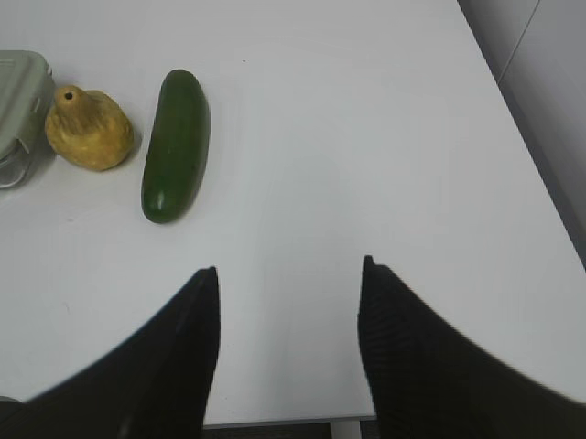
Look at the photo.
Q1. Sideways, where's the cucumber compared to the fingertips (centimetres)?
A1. 9.6 to the left

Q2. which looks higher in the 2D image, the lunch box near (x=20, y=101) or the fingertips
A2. The lunch box near (x=20, y=101).

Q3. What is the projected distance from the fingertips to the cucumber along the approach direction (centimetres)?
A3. 28.9

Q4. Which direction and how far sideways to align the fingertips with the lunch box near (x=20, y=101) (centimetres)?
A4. 22.9 to the left

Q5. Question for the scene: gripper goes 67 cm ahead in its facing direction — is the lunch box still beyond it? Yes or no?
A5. No.

